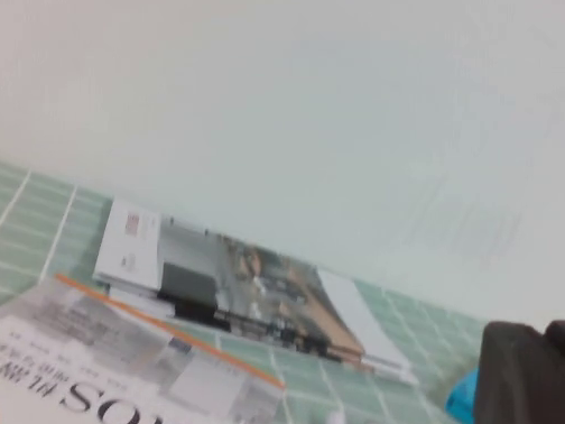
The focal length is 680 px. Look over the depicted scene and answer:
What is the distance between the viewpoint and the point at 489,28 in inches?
28.66

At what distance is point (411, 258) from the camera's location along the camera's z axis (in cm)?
83.3

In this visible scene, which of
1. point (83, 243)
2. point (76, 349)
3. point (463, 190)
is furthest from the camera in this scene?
point (463, 190)

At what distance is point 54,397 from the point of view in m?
0.37

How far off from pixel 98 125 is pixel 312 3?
0.25 m

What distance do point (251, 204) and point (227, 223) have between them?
1.43 inches

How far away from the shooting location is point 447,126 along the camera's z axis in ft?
2.52

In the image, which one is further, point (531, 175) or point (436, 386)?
point (531, 175)

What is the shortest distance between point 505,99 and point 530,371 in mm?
717

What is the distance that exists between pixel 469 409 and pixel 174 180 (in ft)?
1.26

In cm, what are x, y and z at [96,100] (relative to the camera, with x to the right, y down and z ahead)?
(-19.1, -11.5, 70.4)

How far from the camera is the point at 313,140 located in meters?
0.76

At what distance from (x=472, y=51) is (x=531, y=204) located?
0.686 feet

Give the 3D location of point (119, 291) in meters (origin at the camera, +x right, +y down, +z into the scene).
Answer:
(-0.130, 0.063, 0.541)

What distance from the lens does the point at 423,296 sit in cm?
85.1

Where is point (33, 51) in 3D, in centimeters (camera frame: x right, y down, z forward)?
(-24.6, -15.9, 67.6)

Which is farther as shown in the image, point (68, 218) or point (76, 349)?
point (68, 218)

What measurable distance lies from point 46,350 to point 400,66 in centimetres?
48.2

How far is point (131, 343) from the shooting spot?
455 mm

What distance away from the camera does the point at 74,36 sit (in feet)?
2.21

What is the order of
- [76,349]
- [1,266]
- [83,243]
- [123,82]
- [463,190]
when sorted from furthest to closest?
[463,190], [123,82], [83,243], [1,266], [76,349]

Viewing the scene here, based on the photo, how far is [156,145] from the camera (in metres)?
0.73

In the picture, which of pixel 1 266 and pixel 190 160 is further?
pixel 190 160
